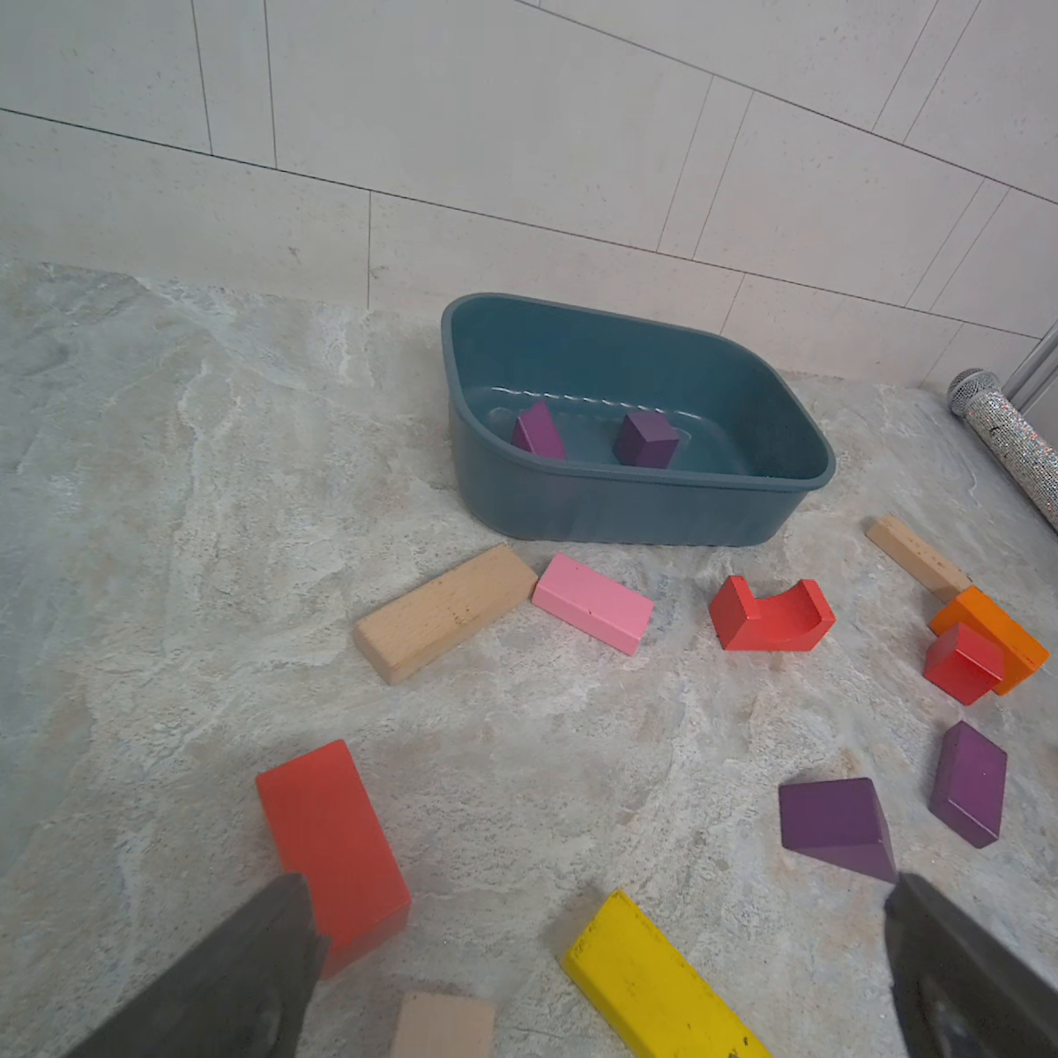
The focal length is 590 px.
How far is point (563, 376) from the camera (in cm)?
44.6
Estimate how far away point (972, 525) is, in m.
0.528
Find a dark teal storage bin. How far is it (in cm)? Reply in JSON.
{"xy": [605, 365], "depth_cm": 45.2}
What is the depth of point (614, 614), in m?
0.310
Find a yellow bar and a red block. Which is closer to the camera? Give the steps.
Yellow bar: pixel (622, 964), depth ≈ 21.1 cm
Red block: pixel (964, 659), depth ≈ 36.0 cm
Depths: 21.1 < 36.0
Closer: yellow bar
